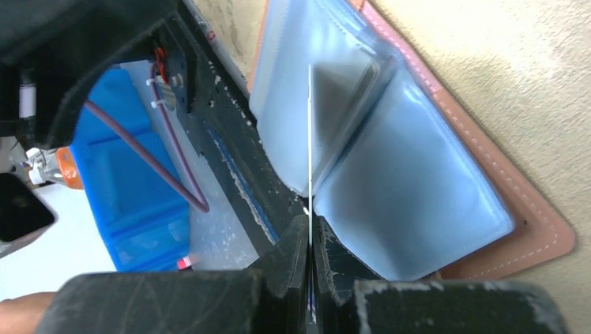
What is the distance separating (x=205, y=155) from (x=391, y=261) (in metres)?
0.249

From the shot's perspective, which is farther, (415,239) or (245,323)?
(415,239)

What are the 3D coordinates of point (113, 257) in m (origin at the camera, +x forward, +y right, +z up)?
(0.476, -0.245, -0.122)

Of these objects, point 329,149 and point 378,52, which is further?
point 329,149

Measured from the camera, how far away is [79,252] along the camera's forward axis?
8.167ft

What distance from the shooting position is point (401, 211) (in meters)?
0.126

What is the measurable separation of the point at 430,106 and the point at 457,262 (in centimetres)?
5.8

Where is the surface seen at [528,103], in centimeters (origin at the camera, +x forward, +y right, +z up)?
(8.8, 6.3, 1.7)

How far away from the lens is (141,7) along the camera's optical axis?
18.3 centimetres

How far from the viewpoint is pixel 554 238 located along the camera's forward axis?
9.0cm

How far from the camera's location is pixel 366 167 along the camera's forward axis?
0.138 meters

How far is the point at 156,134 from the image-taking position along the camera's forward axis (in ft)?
1.740

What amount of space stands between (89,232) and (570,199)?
9.813 ft

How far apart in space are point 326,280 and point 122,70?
0.614 metres

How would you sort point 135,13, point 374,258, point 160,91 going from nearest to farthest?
point 374,258 → point 135,13 → point 160,91

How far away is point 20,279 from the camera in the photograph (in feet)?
7.542

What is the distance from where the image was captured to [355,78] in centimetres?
12.5

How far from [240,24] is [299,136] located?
93mm

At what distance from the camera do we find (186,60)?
0.293 metres

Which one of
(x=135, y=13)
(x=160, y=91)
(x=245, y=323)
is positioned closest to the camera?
(x=245, y=323)

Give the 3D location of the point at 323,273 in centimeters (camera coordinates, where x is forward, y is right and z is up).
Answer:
(8.1, 0.7, -2.5)

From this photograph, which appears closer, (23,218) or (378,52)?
(378,52)

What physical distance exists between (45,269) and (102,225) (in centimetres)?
248.7
